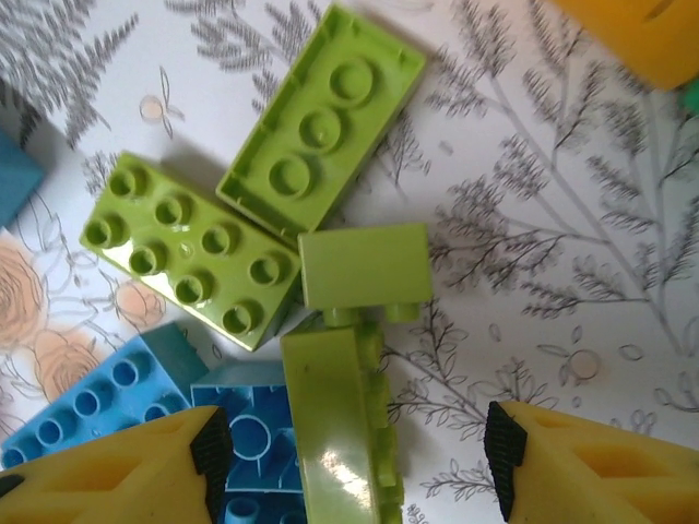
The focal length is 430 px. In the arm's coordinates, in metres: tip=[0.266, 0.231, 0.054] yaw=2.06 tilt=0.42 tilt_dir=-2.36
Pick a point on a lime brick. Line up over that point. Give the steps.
Lime brick: at (190, 248)
Where the gripper would land: (365, 399)
Error right in the picture ≈ -0.050 m
Error up in the picture ≈ 0.039 m
Picture right, in the arm's axes = (cos(yaw), sin(yaw)) = (cos(2.06), sin(2.06)) = (-0.470, 0.883)
Picture up, in the arm's axes = (-sin(yaw), cos(yaw)) = (-0.883, -0.470)
Move = error right × picture right + error up × picture up = -0.050 × (-0.470, 0.883) + 0.039 × (-0.883, -0.470) = (-0.011, -0.062) m
Target = tip + move = (0.266, 0.231) + (-0.011, -0.062) = (0.255, 0.169) m
Distance to move = √((-0.011)² + (-0.062)²) = 0.063 m
Lined up to begin with (within 0.02 m)? 0.063 ≥ 0.02, so no
